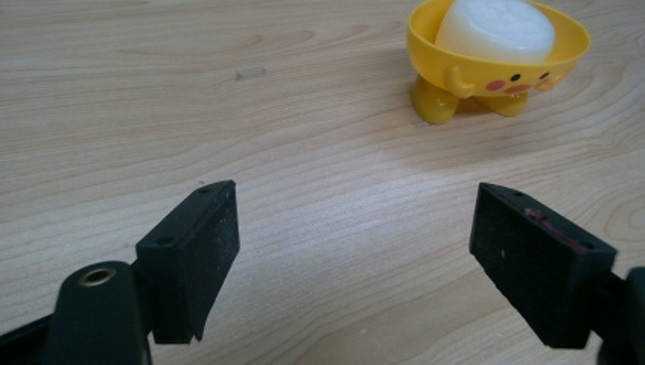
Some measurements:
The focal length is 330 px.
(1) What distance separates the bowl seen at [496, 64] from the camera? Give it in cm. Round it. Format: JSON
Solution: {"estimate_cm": 18}
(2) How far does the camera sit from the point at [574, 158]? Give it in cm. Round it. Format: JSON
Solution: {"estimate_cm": 23}
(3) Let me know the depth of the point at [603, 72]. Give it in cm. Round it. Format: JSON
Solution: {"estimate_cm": 30}
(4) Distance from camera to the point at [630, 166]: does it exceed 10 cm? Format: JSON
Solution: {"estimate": true}
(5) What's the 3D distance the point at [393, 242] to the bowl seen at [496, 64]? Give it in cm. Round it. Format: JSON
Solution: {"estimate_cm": 11}
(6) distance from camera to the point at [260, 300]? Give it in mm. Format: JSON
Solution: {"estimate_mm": 150}
